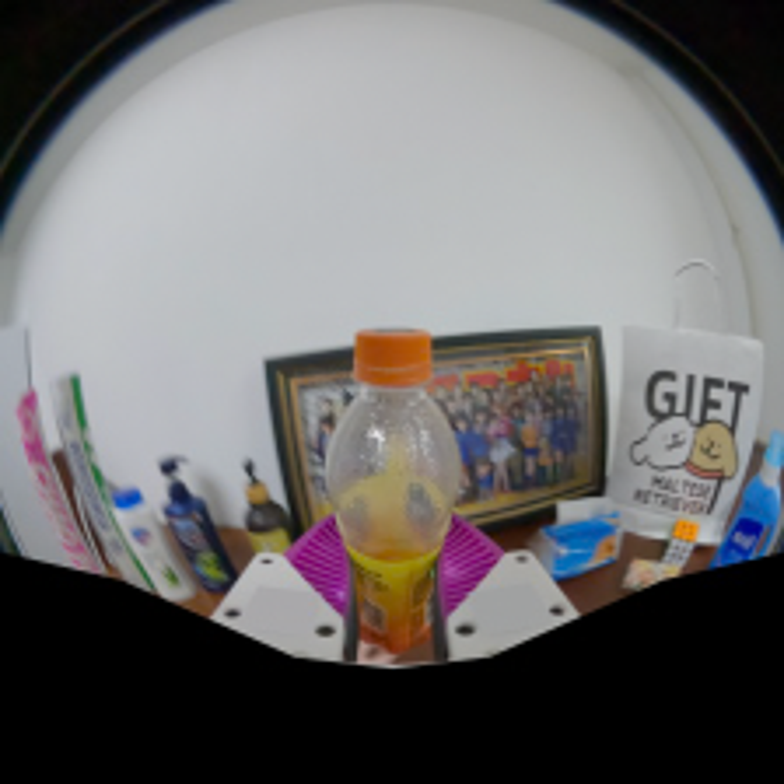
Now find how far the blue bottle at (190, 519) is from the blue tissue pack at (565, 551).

~53.0 cm.

